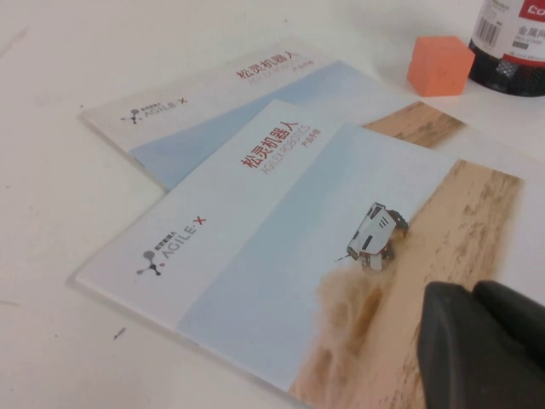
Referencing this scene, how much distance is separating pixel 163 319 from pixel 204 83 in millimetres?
222

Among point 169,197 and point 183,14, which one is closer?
point 169,197

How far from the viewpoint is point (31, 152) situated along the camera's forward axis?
34.4 centimetres

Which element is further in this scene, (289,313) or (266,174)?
(266,174)

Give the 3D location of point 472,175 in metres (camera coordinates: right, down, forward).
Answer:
(0.127, -0.022, 0.335)

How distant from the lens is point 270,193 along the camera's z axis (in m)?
0.32

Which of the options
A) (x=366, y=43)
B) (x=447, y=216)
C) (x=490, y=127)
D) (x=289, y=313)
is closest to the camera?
(x=289, y=313)

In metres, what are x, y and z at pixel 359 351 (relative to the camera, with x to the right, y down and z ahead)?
(0.040, 0.067, 0.243)

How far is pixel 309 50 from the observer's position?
18.18 inches

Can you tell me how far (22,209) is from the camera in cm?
31.3

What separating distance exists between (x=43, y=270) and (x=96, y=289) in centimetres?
3.5

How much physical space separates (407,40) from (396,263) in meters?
0.29

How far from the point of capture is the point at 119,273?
27.3 centimetres

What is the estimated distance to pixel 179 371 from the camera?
0.790ft

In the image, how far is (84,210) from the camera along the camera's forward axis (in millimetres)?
309

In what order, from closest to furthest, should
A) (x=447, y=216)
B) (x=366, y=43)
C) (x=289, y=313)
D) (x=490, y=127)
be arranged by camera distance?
(x=289, y=313) → (x=447, y=216) → (x=490, y=127) → (x=366, y=43)

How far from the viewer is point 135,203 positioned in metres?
0.31

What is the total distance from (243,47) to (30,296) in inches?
11.37

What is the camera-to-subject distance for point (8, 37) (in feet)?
1.47

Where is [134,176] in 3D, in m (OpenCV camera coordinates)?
(-0.089, -0.021, 0.328)

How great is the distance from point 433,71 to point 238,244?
8.69 inches

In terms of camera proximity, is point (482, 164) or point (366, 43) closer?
point (482, 164)

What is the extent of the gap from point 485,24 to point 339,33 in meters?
0.14
